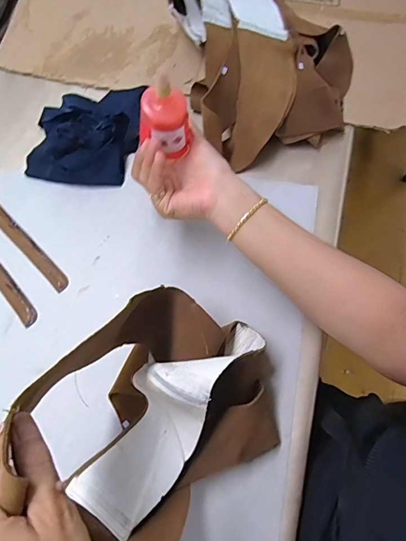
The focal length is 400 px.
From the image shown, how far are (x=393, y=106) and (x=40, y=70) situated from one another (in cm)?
49.6

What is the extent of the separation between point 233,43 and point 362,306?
0.343 m

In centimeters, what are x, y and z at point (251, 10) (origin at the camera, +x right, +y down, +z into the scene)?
(6.1, -32.9, 49.3)

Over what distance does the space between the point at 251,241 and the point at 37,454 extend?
251mm

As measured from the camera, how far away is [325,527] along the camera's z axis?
0.356 metres

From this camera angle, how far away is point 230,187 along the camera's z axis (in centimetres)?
40.0

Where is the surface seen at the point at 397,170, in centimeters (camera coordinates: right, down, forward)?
(68.5, -35.2, 137.2)

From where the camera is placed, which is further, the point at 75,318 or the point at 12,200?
the point at 12,200

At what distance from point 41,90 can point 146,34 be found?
0.173 m

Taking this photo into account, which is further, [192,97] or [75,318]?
[192,97]

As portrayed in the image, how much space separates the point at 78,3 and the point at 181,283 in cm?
47.1

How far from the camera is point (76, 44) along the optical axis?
1.900 ft

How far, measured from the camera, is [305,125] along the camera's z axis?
0.501 m

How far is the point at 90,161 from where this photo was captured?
1.595 ft

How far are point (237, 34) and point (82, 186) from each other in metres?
0.264

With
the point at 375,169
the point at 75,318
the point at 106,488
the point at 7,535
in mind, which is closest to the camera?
the point at 7,535

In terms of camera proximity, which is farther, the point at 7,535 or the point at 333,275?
the point at 333,275

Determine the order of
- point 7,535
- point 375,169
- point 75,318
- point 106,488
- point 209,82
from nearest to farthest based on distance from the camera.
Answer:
point 7,535
point 106,488
point 75,318
point 209,82
point 375,169

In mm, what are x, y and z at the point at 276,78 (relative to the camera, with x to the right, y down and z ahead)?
(92, -239, 486)

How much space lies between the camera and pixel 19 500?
213mm

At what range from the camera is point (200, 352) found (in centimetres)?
36.7

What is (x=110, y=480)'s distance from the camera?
36.9cm

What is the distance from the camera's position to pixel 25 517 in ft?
0.700
